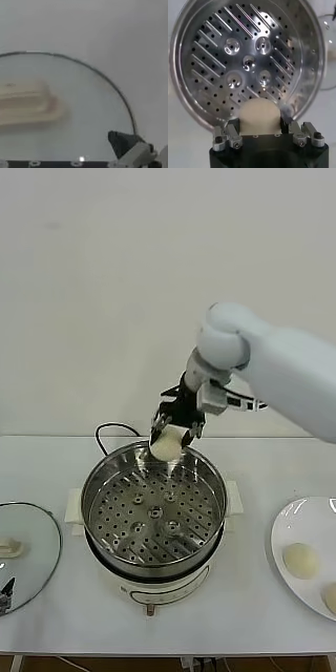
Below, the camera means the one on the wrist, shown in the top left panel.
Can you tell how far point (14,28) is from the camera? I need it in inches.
The depth is 19.9 inches.

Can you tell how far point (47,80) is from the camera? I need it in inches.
The depth is 16.0 inches.

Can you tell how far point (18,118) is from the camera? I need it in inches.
The depth is 12.6 inches.

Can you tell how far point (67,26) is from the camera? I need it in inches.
The depth is 20.2 inches.

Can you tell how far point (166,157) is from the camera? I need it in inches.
The depth is 6.9 inches.

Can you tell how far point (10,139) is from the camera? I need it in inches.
The depth is 13.1 inches.

